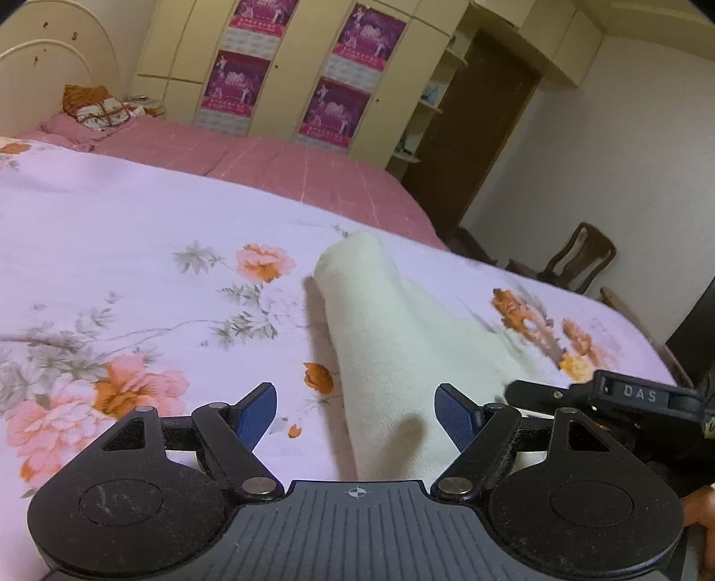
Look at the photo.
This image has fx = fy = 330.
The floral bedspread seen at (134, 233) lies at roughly 24.5cm from the camera.
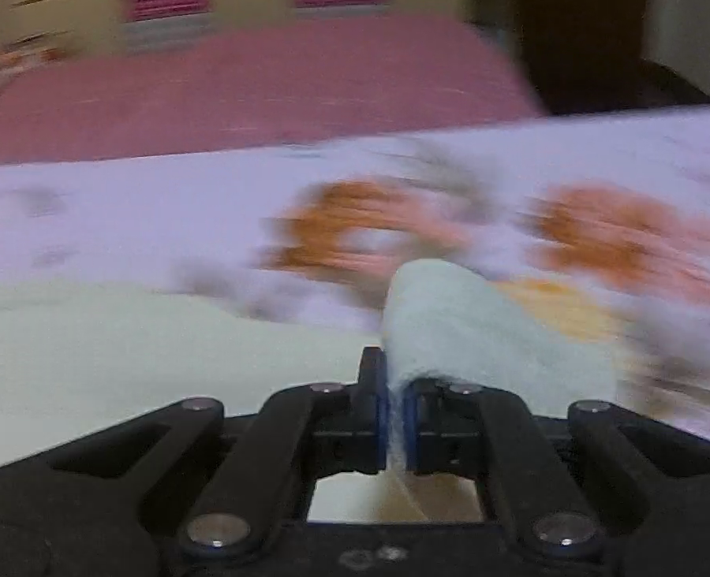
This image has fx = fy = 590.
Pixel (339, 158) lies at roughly 46.2cm from the camera.
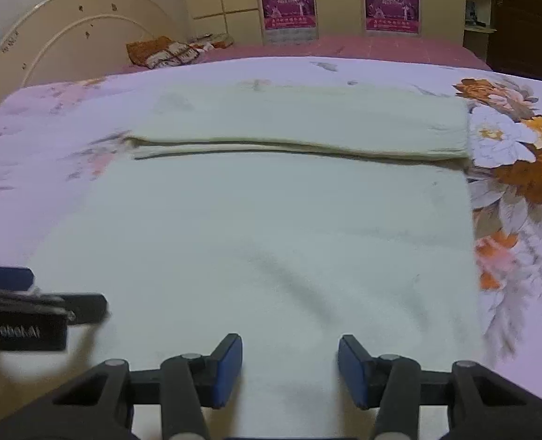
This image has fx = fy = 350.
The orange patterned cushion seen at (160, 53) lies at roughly 184.8cm from the camera.
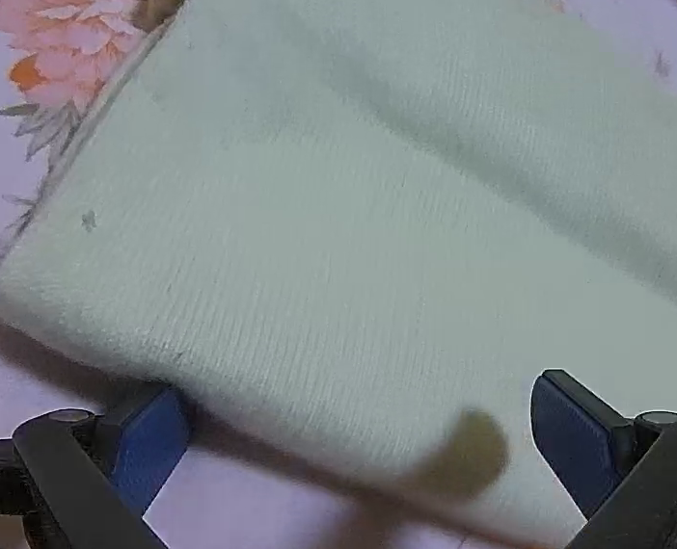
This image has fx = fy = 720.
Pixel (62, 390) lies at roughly 15.5cm from the camera.
